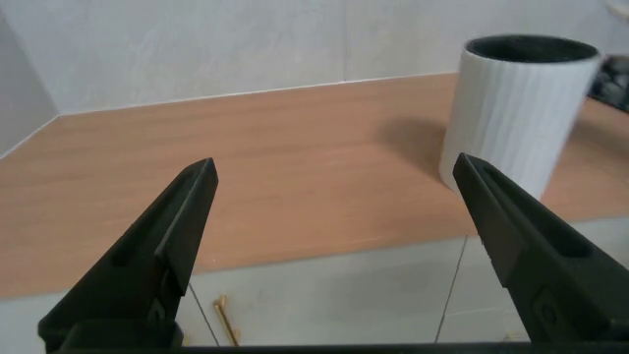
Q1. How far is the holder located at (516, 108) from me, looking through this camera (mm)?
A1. 371 millimeters

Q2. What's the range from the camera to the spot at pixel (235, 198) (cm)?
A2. 50.9 centimeters

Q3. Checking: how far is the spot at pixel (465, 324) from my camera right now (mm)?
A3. 620 millimeters

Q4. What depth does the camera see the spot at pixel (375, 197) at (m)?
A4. 0.490 meters

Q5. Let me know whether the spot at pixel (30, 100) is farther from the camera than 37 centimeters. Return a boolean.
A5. True

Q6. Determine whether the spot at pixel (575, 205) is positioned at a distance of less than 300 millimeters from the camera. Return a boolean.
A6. False

